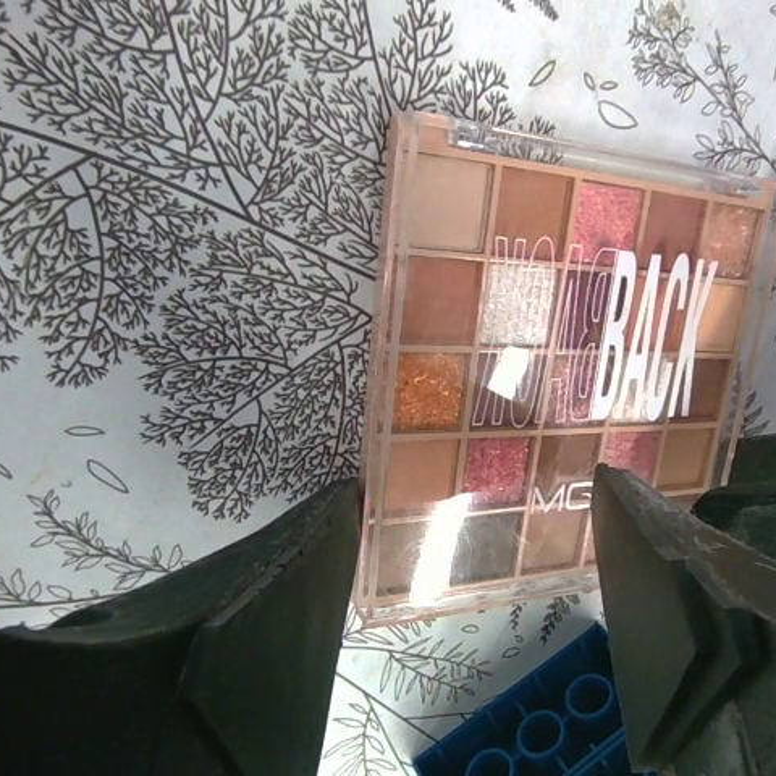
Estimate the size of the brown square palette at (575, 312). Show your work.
Physical span ≈ 11.2 cm
Edges: (552, 593), (590, 147)
Apparent span = sqrt((590 - 552)^2 + (593 - 147)^2) = 448 px
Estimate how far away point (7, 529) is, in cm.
12.3
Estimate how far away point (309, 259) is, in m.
0.134
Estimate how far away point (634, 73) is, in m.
0.154
